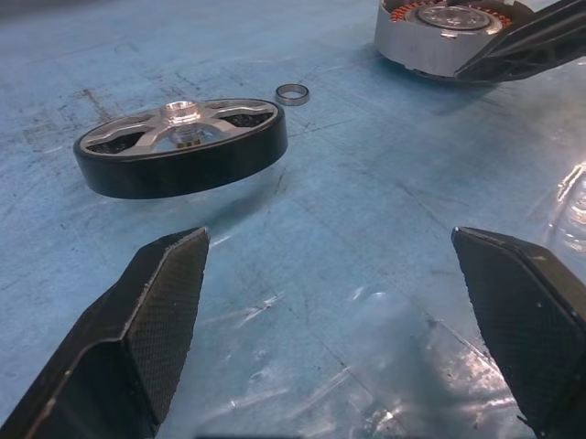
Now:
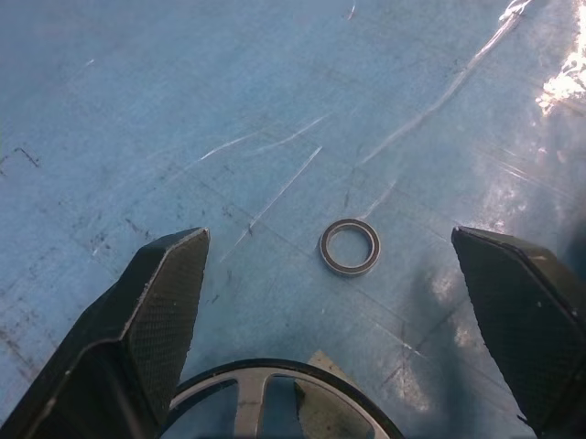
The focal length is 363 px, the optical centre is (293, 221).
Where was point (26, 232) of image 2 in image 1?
[119, 71]
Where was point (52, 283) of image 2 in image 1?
[125, 88]
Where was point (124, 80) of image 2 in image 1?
[197, 31]
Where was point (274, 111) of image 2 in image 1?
[275, 51]
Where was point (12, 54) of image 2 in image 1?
[140, 16]
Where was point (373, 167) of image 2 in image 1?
[320, 75]
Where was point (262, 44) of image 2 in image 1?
[281, 29]
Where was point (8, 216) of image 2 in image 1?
[112, 65]
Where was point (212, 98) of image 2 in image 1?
[243, 43]
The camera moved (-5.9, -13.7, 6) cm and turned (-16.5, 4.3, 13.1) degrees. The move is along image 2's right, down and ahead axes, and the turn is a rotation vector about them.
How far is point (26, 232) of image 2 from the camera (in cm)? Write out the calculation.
Match in image 1: (119, 71)
Lens distortion: small
Corrected for the turn = (119, 71) rotated by (16.5, -4.3, -13.1) degrees = (0, -22)
Parallax in y = -22 - 232 = -254 px
Pixels from centre = -22 - 221 = -243 px
Depth = (focal length * move down - pixels from centre * move ahead) / parallax = (363 * (-13.7) - (-243) * 6) / (-254) = (-4973.1 - (-1458)) / (-254) = -3515.1 / (-254) = 13.8 cm
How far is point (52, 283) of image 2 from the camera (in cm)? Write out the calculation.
Match in image 1: (125, 88)
Lens distortion: small
Corrected for the turn = (125, 88) rotated by (16.5, -4.3, -13.1) degrees = (16, 0)
Parallax in y = 0 - 283 = -283 px
Pixels from centre = 0 - 221 = -221 px
Depth = (focal length * move down - pixels from centre * move ahead) / parallax = (363 * (-13.7) - (-221) * 6) / (-283) = (-4973.1 - (-1326)) / (-283) = -3647.1 / (-283) = 12.9 cm
